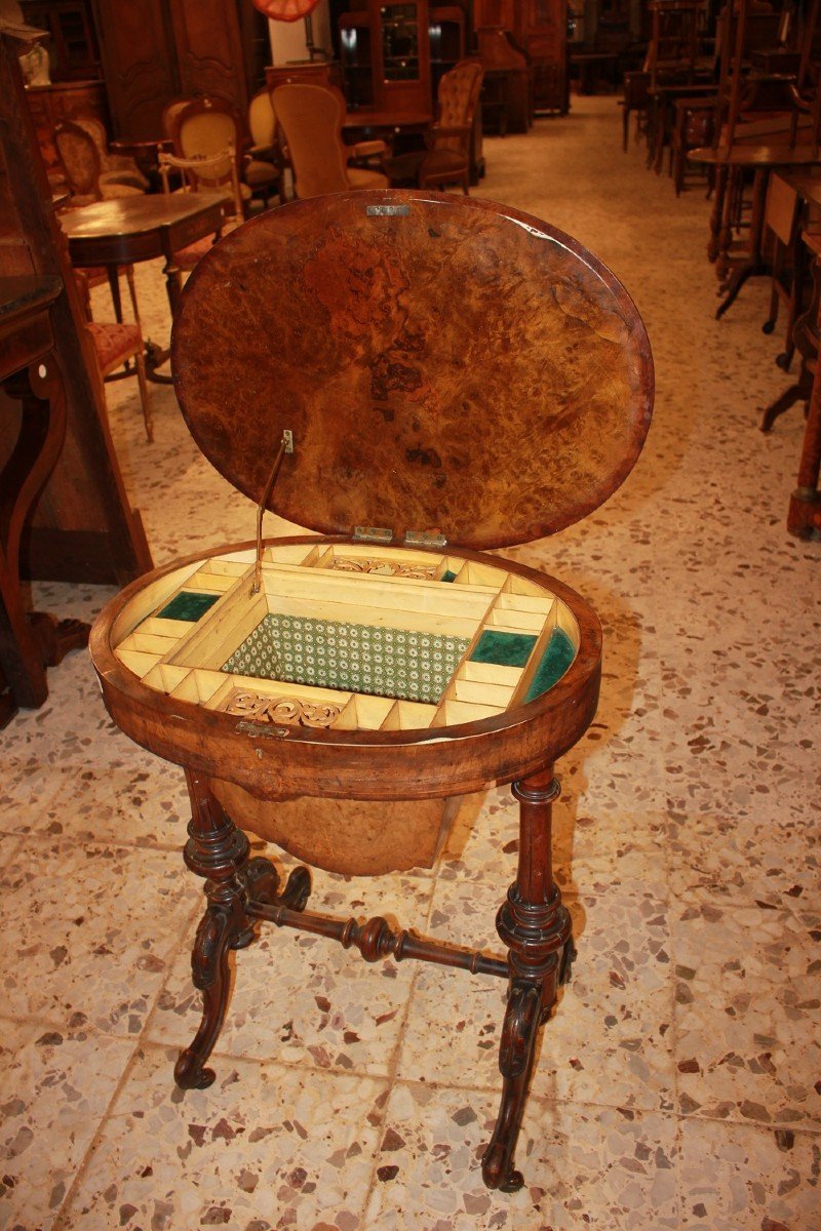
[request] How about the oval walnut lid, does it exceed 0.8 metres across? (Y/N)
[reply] N.
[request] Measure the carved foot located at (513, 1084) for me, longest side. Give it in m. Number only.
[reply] 0.26
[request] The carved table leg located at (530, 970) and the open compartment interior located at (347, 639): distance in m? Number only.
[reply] 0.47
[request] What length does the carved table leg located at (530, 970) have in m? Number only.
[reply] 0.52
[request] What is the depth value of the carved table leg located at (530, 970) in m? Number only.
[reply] 1.76
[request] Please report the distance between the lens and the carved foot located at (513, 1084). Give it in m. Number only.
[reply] 1.77
